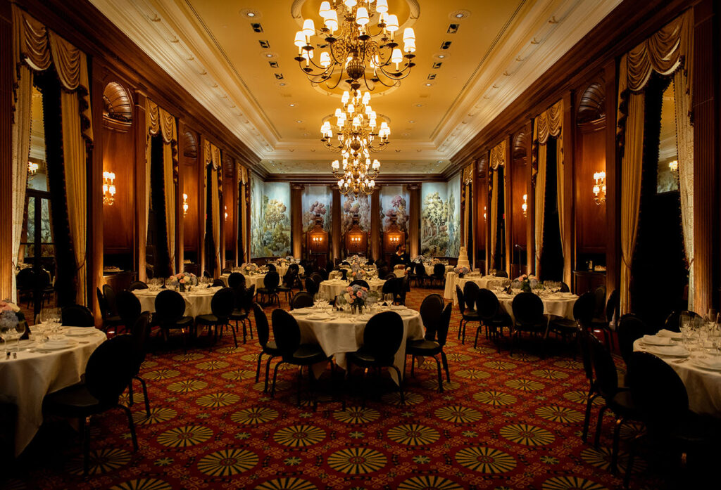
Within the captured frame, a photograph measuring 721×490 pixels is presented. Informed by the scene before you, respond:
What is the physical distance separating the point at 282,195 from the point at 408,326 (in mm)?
16400

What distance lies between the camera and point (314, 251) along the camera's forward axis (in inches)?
803

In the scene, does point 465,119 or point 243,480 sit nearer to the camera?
point 243,480

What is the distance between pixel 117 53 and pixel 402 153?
38.9 feet

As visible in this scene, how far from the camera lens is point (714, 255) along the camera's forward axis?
485 cm

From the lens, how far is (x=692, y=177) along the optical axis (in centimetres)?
522

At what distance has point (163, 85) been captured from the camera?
29.1 ft

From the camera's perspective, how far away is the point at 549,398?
15.2ft

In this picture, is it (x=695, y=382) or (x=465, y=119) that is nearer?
(x=695, y=382)

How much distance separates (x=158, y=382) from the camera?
513 cm

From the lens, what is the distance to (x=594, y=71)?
289 inches

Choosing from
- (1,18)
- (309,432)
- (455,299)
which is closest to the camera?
(309,432)

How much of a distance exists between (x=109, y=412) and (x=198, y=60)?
695 cm

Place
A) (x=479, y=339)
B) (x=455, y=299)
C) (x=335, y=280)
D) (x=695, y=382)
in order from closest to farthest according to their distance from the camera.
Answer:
(x=695, y=382), (x=479, y=339), (x=335, y=280), (x=455, y=299)

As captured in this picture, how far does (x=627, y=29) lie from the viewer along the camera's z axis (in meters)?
6.30

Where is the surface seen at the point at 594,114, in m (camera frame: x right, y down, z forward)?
(4.53, -2.54, 8.70)

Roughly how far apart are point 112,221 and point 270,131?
756cm

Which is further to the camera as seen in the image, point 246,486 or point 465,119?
point 465,119

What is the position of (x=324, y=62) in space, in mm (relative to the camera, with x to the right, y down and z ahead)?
(-467, -2394, 5898)

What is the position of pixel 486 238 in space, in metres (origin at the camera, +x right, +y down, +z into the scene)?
(3.81, -0.19, 13.61)

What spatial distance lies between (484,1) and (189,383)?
6.86m

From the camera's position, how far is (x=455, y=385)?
200 inches

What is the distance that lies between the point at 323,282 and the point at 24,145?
574 cm
